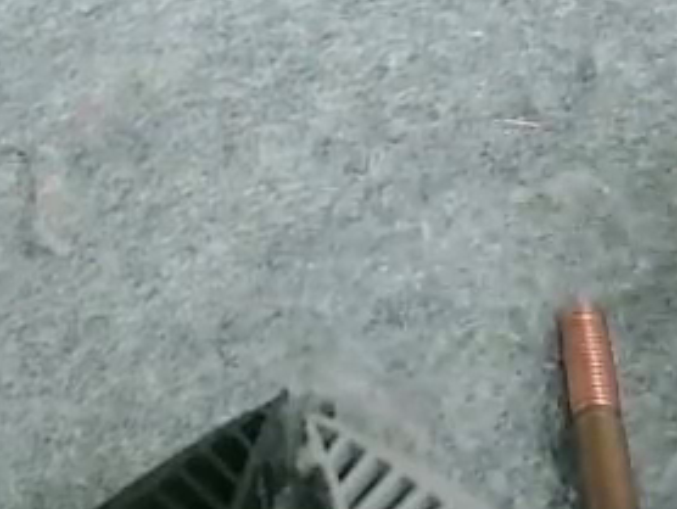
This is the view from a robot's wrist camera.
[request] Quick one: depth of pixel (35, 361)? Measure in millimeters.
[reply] 254mm
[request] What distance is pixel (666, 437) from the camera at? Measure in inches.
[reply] 8.1in
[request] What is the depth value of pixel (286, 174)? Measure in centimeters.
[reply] 27.7cm
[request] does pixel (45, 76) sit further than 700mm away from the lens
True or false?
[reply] False
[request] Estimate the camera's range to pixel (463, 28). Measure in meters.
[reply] 0.298m
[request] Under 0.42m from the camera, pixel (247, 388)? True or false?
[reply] True
